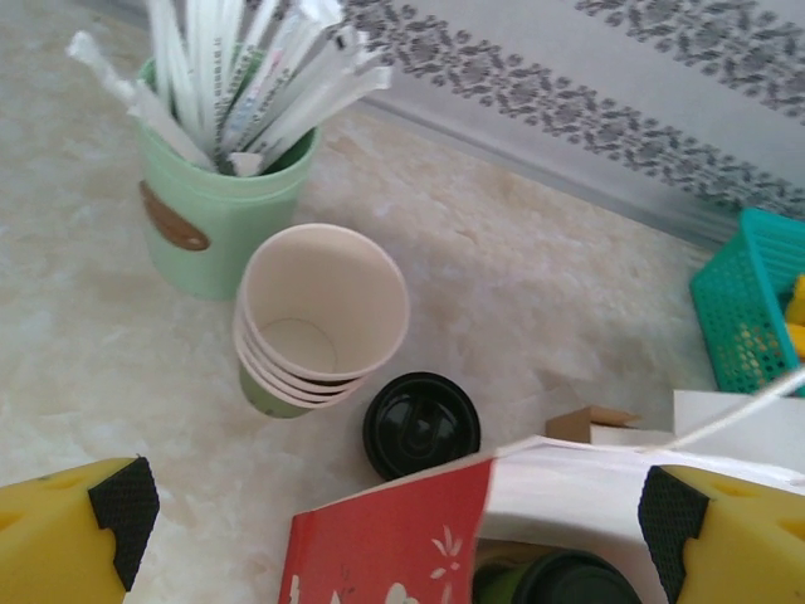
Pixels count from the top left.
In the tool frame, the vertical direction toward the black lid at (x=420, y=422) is down.
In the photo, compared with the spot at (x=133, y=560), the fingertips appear higher.
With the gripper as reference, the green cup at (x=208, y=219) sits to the left.
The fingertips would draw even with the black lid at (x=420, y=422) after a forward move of 24.3cm.
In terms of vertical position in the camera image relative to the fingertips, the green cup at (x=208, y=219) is further up.
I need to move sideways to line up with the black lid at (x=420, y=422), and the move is 1.8cm right.
